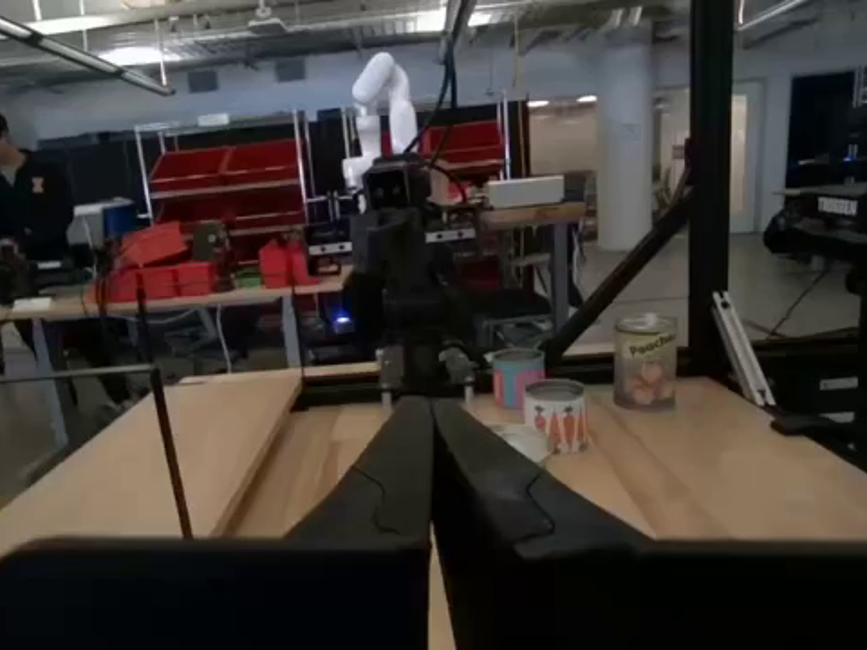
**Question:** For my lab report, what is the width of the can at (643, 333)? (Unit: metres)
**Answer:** ~0.066 metres

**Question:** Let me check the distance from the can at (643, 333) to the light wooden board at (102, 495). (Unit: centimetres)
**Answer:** ~56.5 centimetres

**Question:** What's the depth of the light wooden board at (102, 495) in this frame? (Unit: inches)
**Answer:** ~19.3 inches

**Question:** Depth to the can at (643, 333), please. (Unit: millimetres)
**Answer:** ~646 millimetres

